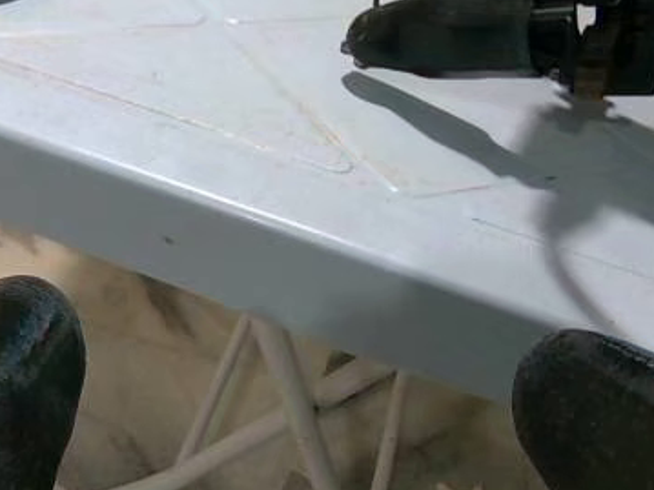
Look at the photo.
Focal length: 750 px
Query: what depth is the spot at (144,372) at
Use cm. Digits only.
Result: 100.5
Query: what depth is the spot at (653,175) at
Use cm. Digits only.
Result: 26.5
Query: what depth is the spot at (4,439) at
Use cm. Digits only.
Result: 6.9
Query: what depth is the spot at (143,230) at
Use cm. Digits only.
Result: 21.6
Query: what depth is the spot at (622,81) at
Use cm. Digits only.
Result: 23.7
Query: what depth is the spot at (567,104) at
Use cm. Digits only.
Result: 29.1
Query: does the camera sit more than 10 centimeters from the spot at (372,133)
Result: Yes
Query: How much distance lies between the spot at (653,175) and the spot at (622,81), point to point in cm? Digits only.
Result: 4.4
